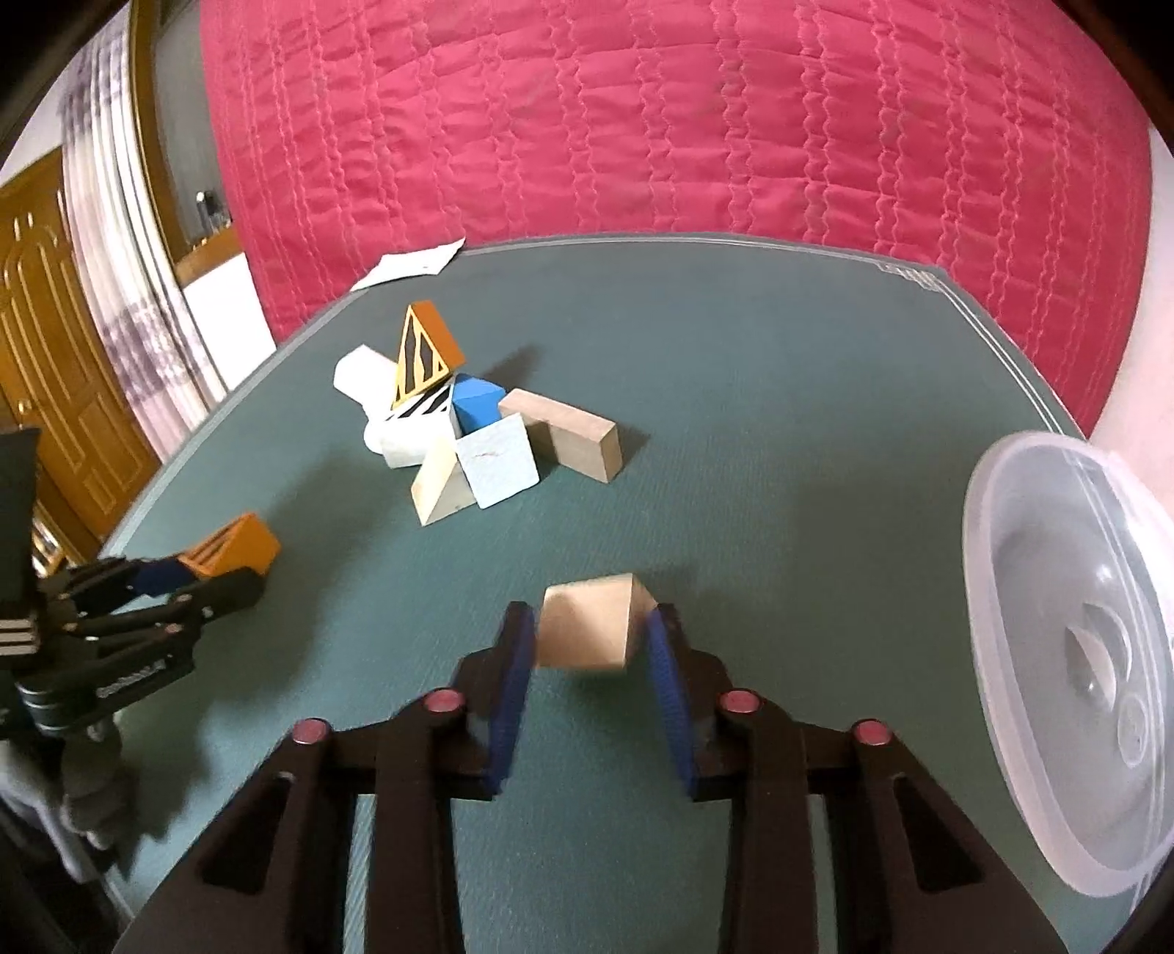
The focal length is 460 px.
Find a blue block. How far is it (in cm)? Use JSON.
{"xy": [478, 401], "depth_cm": 21.8}
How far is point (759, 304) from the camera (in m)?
0.320
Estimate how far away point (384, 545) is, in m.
0.196
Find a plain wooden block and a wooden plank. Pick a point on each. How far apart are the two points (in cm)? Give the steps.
Plain wooden block: pixel (580, 639), depth: about 12.1 cm
Wooden plank: pixel (580, 437), depth: about 19.4 cm
Gap in the image plane: about 6.5 cm
Depth gap = 19.4 - 12.1 = 7.3 cm
Total distance = sqrt(gap in the image plane^2 + depth gap^2) = sqrt(6.5^2 + 7.3^2) = 9.8 cm
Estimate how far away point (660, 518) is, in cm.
18.7
